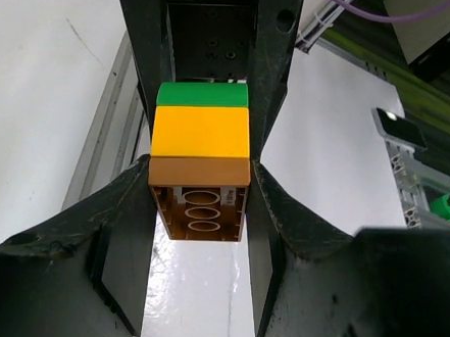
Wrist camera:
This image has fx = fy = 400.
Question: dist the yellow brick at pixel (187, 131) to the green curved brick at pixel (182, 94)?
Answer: Approximately 1.6cm.

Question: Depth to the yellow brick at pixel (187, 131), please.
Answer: Approximately 13.4cm.

